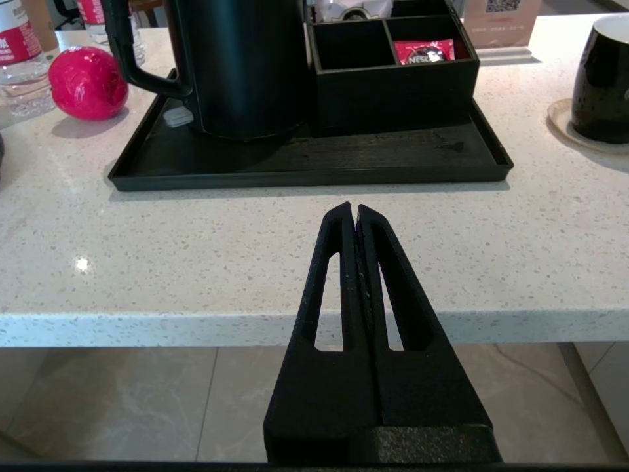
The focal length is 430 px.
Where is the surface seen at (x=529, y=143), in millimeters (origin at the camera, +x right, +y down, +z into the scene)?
(216, -92, 426)

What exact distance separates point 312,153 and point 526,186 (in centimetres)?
20.0

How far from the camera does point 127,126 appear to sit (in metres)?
0.478

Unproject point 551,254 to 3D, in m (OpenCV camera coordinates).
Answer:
(0.177, 0.014, 0.315)

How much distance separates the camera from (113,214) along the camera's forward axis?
37.0cm

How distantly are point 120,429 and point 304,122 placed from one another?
0.995 meters

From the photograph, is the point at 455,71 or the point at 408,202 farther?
the point at 455,71

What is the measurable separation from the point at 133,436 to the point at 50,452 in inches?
8.06

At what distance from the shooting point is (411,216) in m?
0.353

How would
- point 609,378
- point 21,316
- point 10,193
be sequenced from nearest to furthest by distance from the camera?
1. point 21,316
2. point 10,193
3. point 609,378

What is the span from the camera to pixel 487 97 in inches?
19.73

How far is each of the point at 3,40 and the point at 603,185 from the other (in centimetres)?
60.7

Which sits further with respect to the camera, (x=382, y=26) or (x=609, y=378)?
(x=609, y=378)

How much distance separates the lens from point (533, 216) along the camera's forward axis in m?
0.347

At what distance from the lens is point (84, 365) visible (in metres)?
1.204

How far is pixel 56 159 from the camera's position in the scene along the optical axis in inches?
17.05

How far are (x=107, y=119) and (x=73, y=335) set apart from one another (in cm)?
28.5

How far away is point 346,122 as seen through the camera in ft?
1.484

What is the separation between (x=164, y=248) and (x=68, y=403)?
105.4cm

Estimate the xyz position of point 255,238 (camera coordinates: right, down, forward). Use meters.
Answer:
(-0.047, 0.002, 0.342)

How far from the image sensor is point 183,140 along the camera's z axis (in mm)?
446

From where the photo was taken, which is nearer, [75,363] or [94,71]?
[94,71]

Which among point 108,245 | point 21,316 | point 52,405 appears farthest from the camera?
point 52,405
